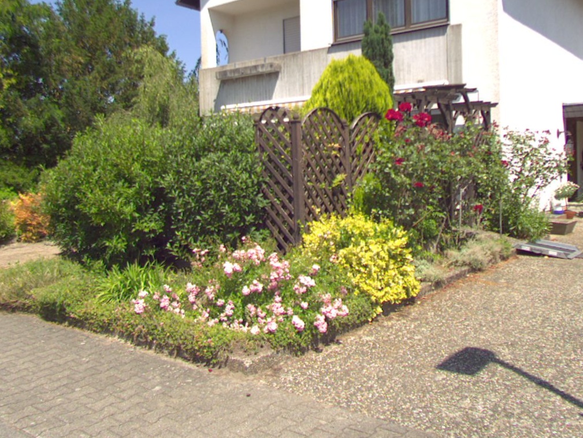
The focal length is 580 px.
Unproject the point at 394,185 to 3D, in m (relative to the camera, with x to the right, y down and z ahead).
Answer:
(1.18, -0.38, 6.64)

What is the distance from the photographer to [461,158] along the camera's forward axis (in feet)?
21.9

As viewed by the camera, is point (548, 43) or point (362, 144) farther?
point (548, 43)

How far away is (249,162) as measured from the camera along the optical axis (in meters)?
6.21

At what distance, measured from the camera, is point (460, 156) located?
7.78 m

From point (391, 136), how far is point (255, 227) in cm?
215

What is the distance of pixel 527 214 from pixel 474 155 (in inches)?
97.9

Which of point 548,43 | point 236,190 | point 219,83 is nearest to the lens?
point 236,190

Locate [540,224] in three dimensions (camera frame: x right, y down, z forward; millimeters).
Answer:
(4083, 78, 9533)

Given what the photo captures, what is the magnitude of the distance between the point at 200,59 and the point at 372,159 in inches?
428

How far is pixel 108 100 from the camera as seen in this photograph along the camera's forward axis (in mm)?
19129

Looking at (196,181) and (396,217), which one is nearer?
(196,181)

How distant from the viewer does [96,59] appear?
19335 millimetres

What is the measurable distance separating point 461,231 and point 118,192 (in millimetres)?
5382

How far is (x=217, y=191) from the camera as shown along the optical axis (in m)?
6.10

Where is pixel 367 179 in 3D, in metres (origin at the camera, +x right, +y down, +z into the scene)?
(0.92, -0.47, 6.98)

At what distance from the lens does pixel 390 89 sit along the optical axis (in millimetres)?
7229

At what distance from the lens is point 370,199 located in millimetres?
6909

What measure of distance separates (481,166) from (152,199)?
423 centimetres

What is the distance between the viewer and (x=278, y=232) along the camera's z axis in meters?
6.23

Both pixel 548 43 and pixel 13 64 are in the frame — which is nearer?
pixel 548 43

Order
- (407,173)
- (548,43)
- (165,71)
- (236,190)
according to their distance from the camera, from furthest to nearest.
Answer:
(165,71), (548,43), (407,173), (236,190)

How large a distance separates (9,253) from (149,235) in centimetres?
403
